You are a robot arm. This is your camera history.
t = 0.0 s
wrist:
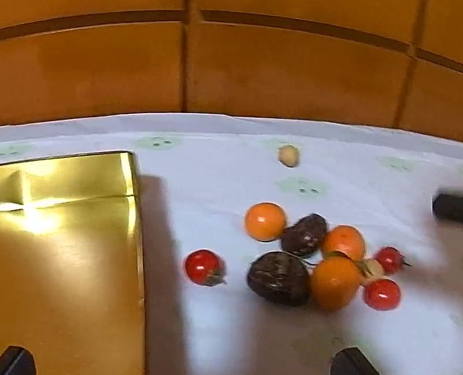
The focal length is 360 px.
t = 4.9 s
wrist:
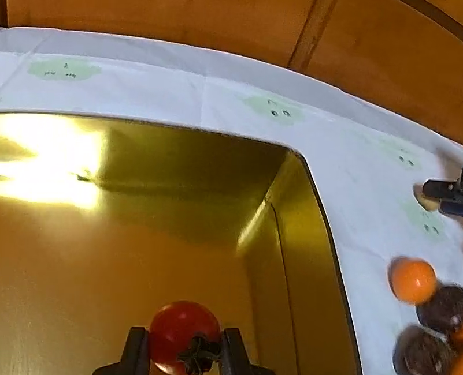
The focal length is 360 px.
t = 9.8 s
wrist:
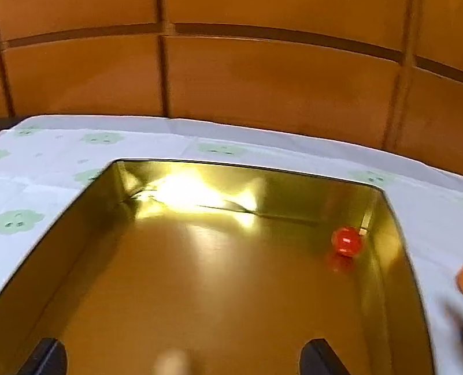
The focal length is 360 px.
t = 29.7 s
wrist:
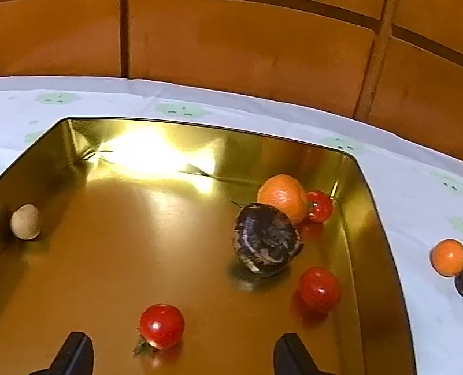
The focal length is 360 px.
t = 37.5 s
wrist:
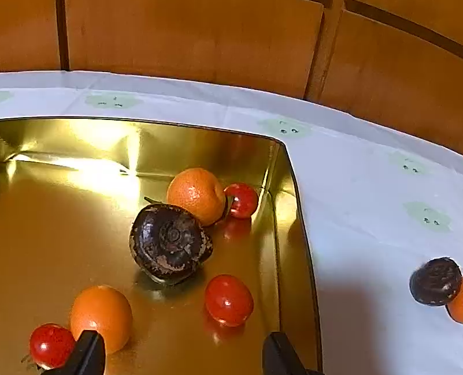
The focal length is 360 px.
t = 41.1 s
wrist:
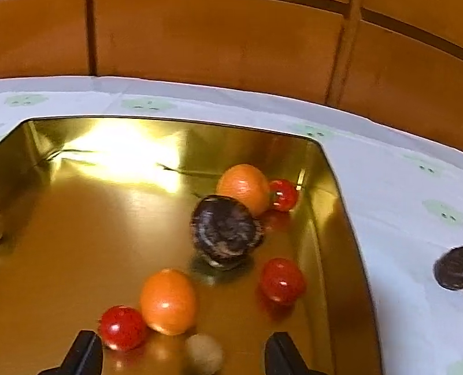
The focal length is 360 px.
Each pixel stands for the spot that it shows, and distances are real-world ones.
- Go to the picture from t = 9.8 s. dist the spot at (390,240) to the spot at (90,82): 56.9 cm
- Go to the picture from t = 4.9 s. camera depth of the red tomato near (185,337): 10.9 cm
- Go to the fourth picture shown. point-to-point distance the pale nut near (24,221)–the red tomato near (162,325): 13.7 cm
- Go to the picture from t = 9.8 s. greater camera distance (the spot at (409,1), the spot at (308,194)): The spot at (409,1)
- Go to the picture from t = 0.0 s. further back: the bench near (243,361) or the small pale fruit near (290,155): The small pale fruit
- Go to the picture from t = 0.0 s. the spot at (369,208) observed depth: 39.5 cm
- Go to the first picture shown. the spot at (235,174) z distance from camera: 41.0 cm
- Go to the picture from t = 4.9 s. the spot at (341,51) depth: 42.1 cm
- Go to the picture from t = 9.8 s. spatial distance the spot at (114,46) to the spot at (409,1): 48.2 cm
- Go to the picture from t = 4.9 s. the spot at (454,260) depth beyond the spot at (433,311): 7.8 cm
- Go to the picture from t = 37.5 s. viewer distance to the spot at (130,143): 28.9 cm
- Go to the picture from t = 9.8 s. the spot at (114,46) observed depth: 56.6 cm
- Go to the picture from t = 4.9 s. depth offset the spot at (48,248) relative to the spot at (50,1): -16.9 cm
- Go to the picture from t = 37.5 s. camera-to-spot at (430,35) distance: 42.3 cm
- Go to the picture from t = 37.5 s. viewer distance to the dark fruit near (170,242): 21.0 cm
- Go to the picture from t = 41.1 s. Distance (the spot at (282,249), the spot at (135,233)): 11.3 cm
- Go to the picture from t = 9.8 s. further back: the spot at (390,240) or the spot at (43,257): The spot at (390,240)
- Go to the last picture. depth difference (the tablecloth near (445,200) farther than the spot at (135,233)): 12.7 cm
